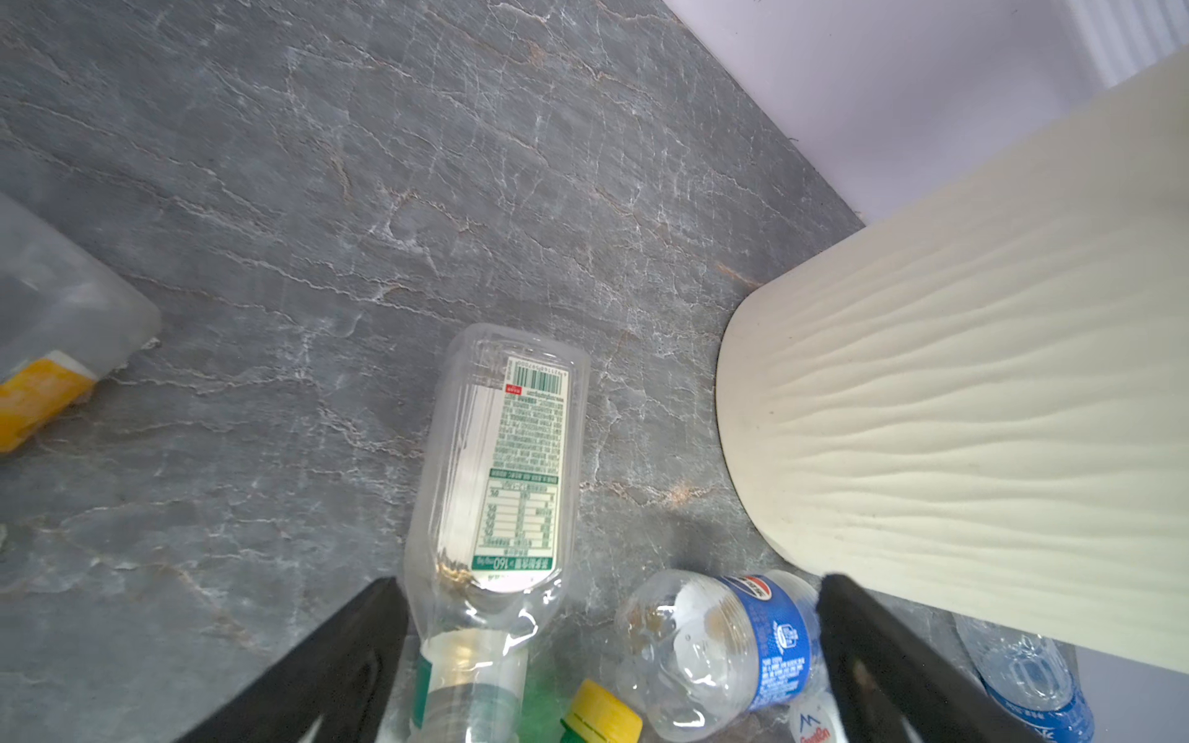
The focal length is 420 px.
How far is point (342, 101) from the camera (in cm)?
20.7
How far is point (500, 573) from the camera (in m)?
0.146
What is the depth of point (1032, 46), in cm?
34.8
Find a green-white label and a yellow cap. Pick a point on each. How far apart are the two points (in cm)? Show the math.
Green-white label: pixel (518, 517), depth: about 15.1 cm
Yellow cap: pixel (601, 718), depth: about 17.1 cm
Offset across the image: about 8.9 cm
Depth offset = 17.1 - 15.1 = 2.0 cm
Straight-line distance = sqrt(offset across the image^2 + depth offset^2) = sqrt(8.9^2 + 2.0^2) = 9.1 cm
